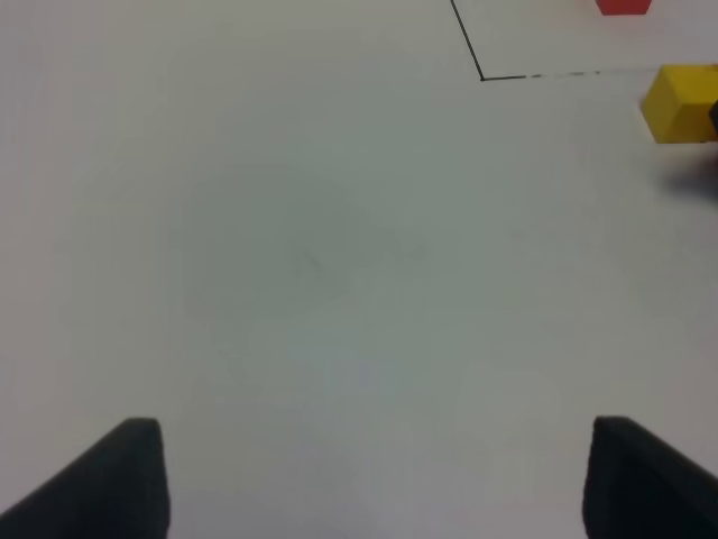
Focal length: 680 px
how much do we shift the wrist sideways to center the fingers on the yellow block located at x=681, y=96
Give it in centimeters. My estimate is 21.3 cm to the right.
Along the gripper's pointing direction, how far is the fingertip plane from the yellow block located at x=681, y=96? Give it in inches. I'd say 14.7 in.
